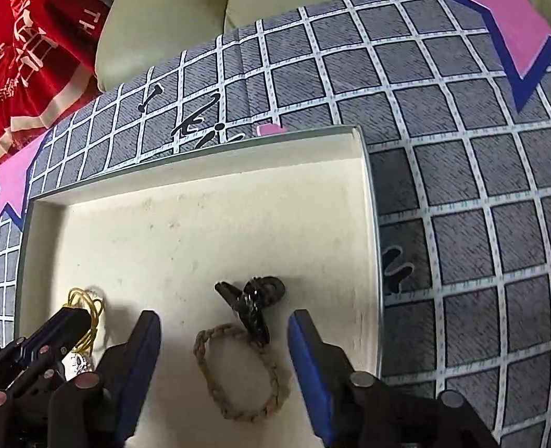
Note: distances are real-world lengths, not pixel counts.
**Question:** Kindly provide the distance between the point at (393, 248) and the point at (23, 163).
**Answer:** 44.7 centimeters

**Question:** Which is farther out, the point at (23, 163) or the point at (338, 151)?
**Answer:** the point at (23, 163)

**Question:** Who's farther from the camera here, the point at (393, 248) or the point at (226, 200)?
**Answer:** the point at (226, 200)

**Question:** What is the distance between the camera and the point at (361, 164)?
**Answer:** 17.9 centimeters

